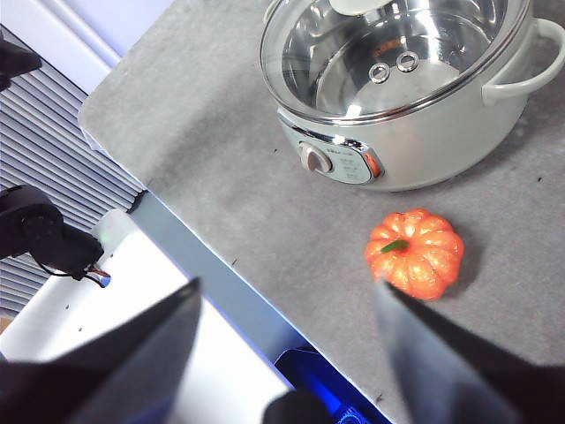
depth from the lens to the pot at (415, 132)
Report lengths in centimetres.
It's 31.7 cm away.
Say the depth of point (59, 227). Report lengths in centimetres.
Looks like 49.8 cm.
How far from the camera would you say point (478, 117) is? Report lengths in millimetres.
Close to 321 mm.
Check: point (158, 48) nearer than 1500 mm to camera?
yes
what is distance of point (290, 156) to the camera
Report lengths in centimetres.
50.9 cm from the camera.
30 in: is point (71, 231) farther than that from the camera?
no
